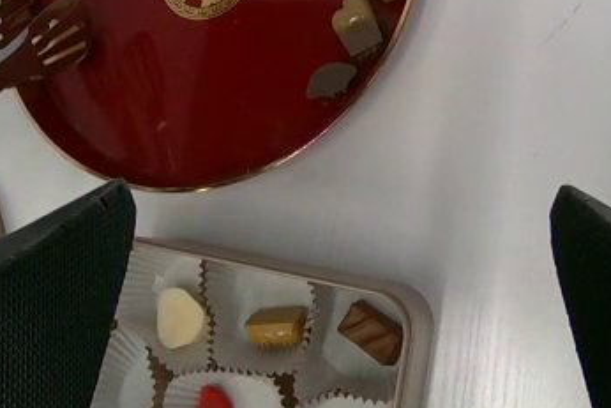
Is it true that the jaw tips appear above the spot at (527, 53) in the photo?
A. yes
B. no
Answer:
B
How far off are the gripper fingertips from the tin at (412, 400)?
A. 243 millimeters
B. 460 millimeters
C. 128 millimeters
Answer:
A
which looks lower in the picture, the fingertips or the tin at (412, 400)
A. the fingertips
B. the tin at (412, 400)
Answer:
B
